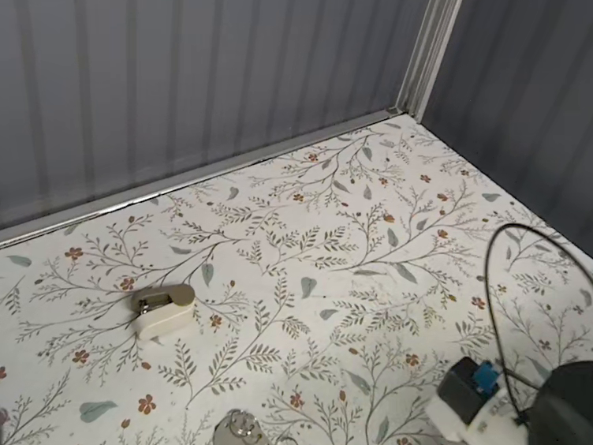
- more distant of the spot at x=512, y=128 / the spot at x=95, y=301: spot at x=512, y=128
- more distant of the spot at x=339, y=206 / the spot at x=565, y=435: spot at x=339, y=206
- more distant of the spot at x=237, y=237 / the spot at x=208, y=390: spot at x=237, y=237
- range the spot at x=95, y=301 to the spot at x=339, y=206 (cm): 34.2
